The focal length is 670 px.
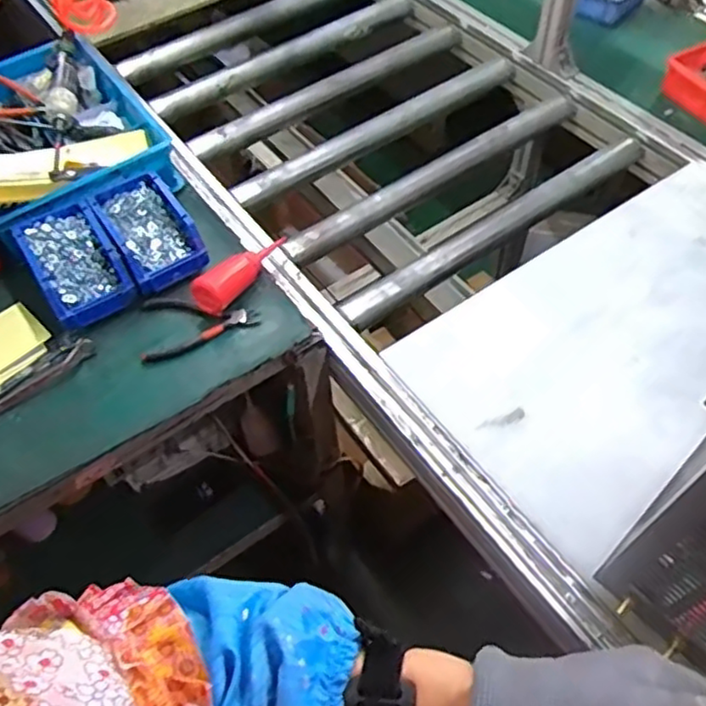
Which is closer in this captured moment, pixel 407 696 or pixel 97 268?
pixel 407 696

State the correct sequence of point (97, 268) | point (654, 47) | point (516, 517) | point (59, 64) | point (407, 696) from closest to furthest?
point (407, 696) < point (516, 517) < point (97, 268) < point (59, 64) < point (654, 47)

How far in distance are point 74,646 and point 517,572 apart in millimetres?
503

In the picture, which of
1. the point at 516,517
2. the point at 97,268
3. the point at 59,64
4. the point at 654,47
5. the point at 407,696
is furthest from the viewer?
the point at 654,47

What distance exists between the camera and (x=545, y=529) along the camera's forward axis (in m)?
0.716

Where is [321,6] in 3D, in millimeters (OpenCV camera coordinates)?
(-64, -692, 1334)

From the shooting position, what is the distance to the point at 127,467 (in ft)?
3.711

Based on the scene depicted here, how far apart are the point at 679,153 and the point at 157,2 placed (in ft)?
3.428

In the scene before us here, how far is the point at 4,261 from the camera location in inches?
34.92

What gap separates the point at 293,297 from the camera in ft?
2.925

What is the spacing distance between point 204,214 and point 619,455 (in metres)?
0.661

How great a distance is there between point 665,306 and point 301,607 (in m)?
0.705

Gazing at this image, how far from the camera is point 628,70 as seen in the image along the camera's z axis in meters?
1.155

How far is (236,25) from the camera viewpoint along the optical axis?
1307mm

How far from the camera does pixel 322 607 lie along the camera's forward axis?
1.241ft

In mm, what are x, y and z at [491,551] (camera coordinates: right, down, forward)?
(151, 217, 729)

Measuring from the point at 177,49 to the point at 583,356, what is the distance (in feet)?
3.130

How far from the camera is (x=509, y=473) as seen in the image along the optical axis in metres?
0.752

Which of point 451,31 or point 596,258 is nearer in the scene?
point 596,258

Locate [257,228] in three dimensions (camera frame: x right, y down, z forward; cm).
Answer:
(-15.1, -19.7, 105.9)

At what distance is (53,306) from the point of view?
2.685ft

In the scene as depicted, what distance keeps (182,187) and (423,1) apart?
0.728 m

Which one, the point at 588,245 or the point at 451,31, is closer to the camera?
the point at 588,245
